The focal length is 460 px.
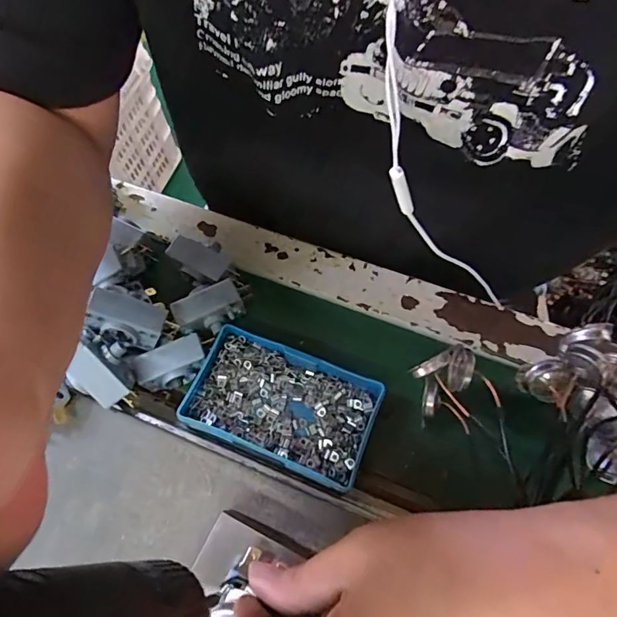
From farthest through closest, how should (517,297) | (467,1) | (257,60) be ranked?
(517,297) → (257,60) → (467,1)

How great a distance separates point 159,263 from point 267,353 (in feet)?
0.377

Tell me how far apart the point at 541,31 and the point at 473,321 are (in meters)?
0.185

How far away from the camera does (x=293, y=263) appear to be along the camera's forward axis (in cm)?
35.1

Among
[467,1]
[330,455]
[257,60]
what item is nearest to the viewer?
[467,1]

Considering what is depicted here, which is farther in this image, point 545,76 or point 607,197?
point 607,197

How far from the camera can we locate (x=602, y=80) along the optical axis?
0.189 m

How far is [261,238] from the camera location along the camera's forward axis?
1.180ft

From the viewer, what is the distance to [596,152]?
0.233 meters

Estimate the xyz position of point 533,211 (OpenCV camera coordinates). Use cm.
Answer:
(13.3, -5.7, 27.9)

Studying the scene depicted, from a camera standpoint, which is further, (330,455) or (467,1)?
(330,455)

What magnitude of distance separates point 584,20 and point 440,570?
204 millimetres

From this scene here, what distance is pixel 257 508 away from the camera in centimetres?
25.9

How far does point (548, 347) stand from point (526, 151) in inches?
5.77

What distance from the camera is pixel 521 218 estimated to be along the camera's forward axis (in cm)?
29.0

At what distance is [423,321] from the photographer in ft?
1.083

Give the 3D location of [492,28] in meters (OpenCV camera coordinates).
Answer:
(0.074, -0.112, 0.190)

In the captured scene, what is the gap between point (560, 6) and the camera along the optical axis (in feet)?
0.581

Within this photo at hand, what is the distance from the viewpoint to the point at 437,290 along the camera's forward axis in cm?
33.9

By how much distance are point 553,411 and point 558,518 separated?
0.507ft

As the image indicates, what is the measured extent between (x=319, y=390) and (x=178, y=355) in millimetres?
97

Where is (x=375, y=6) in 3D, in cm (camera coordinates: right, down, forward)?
(2.9, -13.1, 20.4)

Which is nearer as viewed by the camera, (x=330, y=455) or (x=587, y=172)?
(x=587, y=172)
